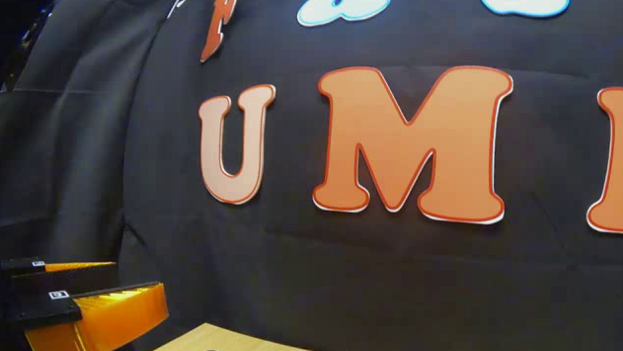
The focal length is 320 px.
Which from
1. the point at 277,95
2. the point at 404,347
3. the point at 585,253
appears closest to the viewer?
the point at 585,253

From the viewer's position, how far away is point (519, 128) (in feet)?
1.513

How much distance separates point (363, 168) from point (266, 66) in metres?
0.381

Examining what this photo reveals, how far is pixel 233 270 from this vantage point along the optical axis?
75.8 cm

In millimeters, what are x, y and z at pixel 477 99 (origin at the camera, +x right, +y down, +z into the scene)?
(282, -166, 500)

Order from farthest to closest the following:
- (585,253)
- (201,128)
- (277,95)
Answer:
(201,128), (277,95), (585,253)

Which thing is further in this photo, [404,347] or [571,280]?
[404,347]

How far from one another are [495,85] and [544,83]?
0.096 m

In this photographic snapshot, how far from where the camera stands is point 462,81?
1.686 feet

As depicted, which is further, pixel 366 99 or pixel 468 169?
pixel 366 99

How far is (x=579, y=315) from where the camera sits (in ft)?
1.267

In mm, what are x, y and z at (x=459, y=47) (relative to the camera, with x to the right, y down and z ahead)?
(257, -293, 524)

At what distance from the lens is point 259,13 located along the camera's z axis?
77.1 cm

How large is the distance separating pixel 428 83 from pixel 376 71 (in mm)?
107

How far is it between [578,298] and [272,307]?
0.681 m

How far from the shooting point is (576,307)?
391 mm

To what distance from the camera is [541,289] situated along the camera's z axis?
1.411ft

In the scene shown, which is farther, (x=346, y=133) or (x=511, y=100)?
(x=346, y=133)

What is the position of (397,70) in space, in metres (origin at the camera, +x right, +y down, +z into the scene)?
(0.150, -0.236, 0.578)

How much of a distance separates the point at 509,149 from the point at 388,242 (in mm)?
299

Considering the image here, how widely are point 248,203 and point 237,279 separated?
0.220 m

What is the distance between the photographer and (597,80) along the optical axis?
38.9cm

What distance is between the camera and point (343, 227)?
0.614 metres
